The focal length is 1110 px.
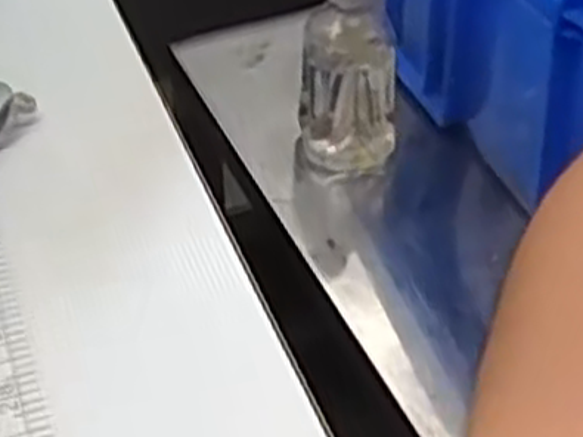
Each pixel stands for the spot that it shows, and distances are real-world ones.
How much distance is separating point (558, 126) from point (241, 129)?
9.23 inches

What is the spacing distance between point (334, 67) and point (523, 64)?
0.413 feet

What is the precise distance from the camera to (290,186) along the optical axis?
75.6cm

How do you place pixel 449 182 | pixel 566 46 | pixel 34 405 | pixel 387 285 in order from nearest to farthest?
pixel 34 405 < pixel 566 46 < pixel 387 285 < pixel 449 182

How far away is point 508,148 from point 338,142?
12.4 centimetres

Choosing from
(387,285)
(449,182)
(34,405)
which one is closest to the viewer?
(34,405)

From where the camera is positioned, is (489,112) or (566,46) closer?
(566,46)

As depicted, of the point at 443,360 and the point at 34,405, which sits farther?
the point at 443,360

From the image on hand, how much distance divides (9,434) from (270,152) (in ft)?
1.681

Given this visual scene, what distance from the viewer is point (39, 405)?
290mm

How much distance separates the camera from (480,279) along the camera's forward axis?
687 mm

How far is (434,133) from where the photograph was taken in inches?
31.03

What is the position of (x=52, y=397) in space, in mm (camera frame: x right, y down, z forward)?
(-64, 48, 292)

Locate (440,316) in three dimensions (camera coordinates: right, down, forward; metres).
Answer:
(0.088, 0.058, 0.666)

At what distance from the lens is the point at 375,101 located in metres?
0.759

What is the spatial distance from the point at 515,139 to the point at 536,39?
0.079m

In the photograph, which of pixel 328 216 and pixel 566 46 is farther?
pixel 328 216

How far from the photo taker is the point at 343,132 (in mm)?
752

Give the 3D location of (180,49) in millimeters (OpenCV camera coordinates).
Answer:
(-86, -132, 860)

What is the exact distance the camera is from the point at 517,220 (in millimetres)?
718

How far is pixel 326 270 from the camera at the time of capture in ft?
2.274

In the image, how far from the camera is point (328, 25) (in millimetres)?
746

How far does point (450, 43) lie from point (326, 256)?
0.169m
